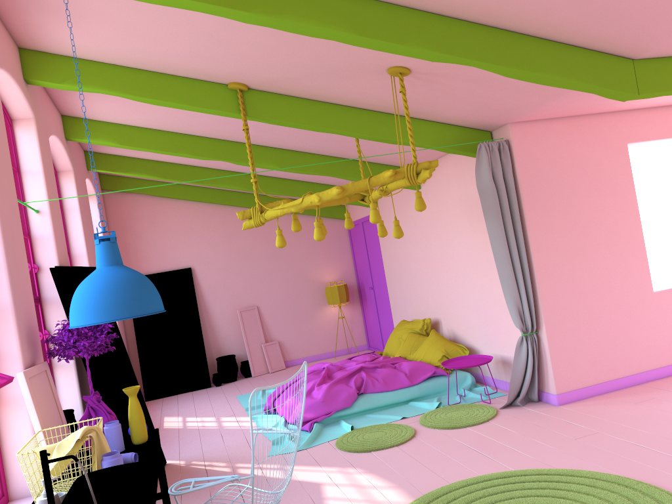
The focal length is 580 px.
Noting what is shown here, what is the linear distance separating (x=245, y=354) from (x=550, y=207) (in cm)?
681

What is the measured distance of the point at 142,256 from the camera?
1067 centimetres

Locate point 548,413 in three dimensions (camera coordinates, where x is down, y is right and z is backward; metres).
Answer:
(1.53, 2.09, -5.73)

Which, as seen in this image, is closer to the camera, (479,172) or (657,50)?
(657,50)

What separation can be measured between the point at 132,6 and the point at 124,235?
7.01 metres

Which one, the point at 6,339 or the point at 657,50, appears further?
the point at 657,50

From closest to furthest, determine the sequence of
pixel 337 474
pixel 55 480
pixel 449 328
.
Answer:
pixel 55 480, pixel 337 474, pixel 449 328

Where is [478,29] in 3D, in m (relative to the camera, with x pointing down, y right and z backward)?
(-1.57, 0.97, -3.99)

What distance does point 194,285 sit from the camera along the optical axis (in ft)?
35.7

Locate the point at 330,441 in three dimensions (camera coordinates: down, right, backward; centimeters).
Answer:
(190, -6, -604)

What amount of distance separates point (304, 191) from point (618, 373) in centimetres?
546

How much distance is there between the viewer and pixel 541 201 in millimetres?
6012

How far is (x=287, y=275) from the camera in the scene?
37.3ft

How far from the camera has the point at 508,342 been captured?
21.8 ft

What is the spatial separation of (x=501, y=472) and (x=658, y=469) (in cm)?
107

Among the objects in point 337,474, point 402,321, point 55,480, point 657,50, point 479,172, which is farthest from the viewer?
point 402,321

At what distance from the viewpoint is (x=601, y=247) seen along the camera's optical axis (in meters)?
6.18

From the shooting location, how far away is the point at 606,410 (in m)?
5.53

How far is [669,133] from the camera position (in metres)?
6.51

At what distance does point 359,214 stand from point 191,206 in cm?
316

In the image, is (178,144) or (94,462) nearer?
(94,462)

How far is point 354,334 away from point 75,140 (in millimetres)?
6506

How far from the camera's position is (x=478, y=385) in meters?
7.22
